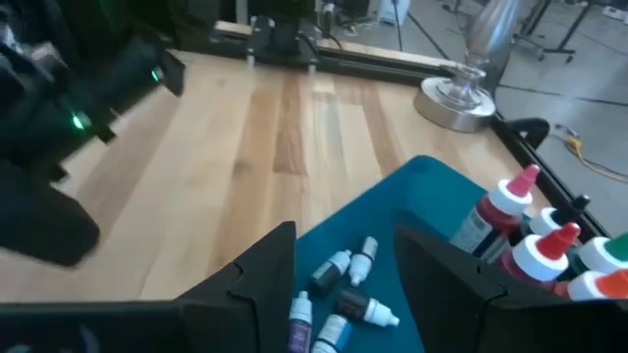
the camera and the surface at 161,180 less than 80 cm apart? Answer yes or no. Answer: Yes
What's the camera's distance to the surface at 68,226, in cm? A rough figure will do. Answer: 17
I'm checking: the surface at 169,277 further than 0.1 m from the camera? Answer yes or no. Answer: Yes
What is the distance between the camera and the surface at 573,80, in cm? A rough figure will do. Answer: 354
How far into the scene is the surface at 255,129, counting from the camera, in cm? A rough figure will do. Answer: 41
